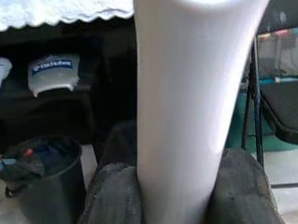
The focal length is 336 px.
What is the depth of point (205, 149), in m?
0.07
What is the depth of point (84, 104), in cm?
110.2
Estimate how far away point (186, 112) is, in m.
0.07
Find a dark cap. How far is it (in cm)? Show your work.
Position in the image: (55, 74)
Opposite edges: (27, 78), (78, 70)
Span in pixels = √((78 − 27)² + (78 − 70)²) = 52 px
Physical span ≈ 16.7 cm
Depth = focal length × physical span ÷ span in pixels = 336 × 16.7 ÷ 52 = 107.9 cm
